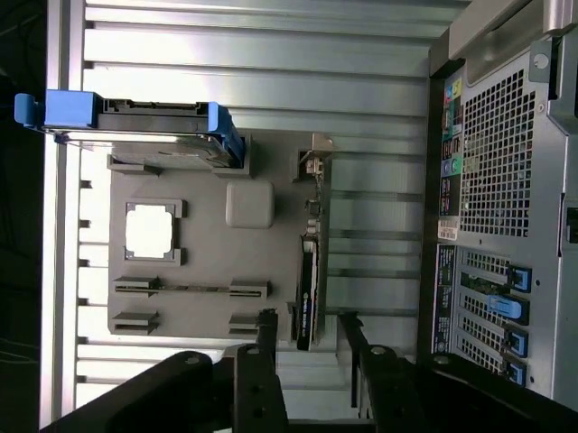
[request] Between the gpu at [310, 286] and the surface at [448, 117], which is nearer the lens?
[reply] The gpu at [310, 286].
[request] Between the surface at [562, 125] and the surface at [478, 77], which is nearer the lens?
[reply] The surface at [562, 125].
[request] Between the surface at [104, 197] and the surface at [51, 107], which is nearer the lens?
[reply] The surface at [51, 107].
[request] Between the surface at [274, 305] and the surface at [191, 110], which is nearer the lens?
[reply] The surface at [191, 110].
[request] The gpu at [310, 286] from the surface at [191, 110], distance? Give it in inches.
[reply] 6.2 inches.
